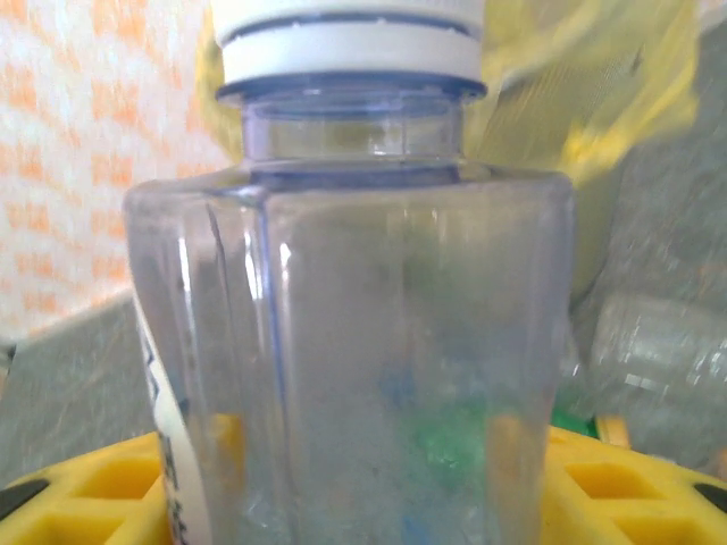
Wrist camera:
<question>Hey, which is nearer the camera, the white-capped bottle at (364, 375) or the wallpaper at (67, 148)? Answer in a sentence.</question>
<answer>The closer one is the white-capped bottle.</answer>
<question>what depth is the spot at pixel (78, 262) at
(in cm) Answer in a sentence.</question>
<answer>It's roughly 64.4 centimeters from the lens.</answer>
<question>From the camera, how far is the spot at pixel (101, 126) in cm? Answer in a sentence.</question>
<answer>It's 49.2 centimeters away.</answer>
